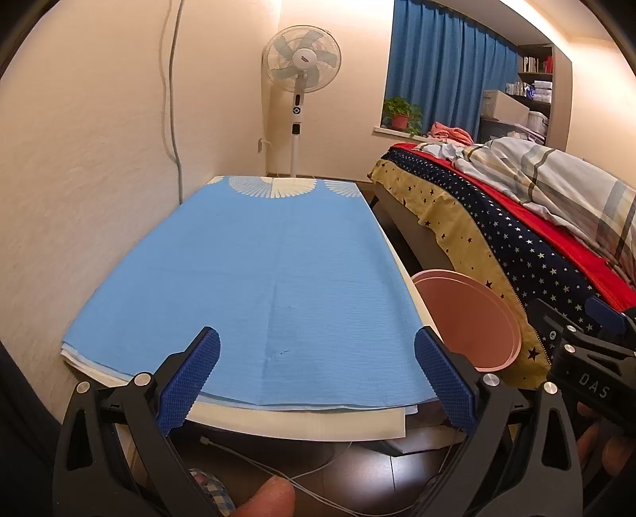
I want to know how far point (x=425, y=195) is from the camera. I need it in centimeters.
Somewhere near 76.2 cm.
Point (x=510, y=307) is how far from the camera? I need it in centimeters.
36.3 cm.
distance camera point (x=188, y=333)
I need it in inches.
Roughly 9.4 in.
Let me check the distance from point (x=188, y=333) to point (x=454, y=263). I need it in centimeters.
Approximately 60.3 cm.
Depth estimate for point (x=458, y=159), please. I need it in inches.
Point (x=458, y=159) sits about 25.0 in away.
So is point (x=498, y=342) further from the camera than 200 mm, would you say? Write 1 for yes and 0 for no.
1
